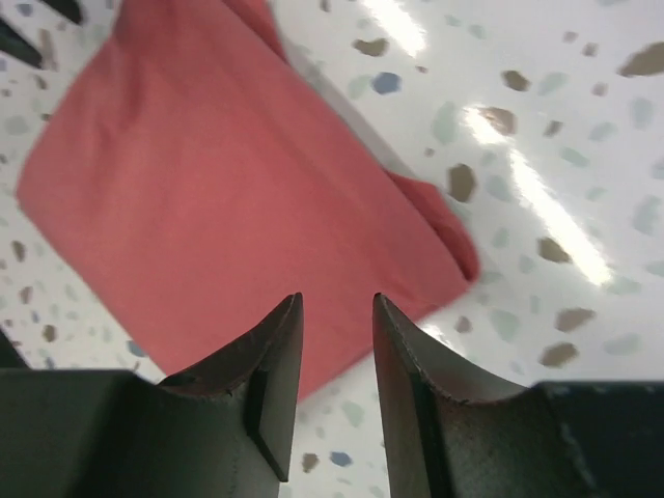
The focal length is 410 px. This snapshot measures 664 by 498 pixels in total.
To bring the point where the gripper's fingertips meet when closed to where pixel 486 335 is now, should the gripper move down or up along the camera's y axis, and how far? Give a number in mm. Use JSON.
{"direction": "down", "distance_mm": 30}

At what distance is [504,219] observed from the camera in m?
0.225

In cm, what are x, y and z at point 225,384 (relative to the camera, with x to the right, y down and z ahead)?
(-2.0, 2.2, 6.9)

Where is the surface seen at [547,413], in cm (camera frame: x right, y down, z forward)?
(1.6, 1.3, 3.2)

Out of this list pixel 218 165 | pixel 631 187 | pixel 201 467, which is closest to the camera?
pixel 201 467

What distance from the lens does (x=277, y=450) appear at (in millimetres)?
90

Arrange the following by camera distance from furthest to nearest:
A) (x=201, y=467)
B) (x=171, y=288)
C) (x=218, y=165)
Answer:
(x=171, y=288), (x=218, y=165), (x=201, y=467)

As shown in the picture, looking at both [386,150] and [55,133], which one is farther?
[55,133]

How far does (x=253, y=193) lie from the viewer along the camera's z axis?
10.01 inches

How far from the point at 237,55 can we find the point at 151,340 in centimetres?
20.4

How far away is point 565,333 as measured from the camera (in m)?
0.227

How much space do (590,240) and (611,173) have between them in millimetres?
35

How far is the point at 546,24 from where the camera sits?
0.201 m

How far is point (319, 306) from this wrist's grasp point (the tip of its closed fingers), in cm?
10.4

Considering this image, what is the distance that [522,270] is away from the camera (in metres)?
0.228

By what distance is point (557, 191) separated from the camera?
21.4 cm

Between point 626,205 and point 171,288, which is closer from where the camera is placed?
point 626,205

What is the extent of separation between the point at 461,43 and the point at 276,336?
192 millimetres

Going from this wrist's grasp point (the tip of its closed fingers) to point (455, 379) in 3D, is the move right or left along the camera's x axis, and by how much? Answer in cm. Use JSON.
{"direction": "right", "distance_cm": 2.3}

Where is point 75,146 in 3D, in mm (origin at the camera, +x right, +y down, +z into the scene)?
(-186, -76, 283)

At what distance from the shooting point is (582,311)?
0.222m

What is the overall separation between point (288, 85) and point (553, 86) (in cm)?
14.1

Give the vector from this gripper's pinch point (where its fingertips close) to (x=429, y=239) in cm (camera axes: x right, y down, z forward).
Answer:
(5.0, -2.7, 7.4)

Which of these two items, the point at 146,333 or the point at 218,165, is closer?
the point at 218,165

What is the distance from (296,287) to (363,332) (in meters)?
0.050

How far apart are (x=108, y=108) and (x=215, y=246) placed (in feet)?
0.384

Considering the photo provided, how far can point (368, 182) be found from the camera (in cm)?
22.8
